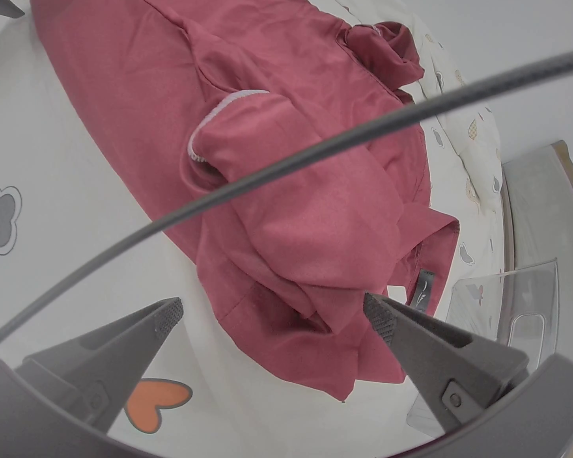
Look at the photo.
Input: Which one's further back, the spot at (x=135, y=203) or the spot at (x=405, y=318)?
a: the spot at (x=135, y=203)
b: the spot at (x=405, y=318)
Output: a
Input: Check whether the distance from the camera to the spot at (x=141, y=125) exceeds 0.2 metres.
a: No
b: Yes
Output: a
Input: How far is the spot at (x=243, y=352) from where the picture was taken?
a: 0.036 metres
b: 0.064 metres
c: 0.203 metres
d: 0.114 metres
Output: d
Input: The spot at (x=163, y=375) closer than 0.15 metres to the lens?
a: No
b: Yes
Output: b
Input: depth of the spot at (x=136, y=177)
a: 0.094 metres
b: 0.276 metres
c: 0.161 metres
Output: a
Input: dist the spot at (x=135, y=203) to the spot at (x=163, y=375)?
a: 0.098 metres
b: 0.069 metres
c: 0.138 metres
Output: a
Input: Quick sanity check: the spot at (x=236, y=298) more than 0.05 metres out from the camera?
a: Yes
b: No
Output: a
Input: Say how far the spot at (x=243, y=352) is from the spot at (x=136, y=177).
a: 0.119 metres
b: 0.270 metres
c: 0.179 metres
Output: a
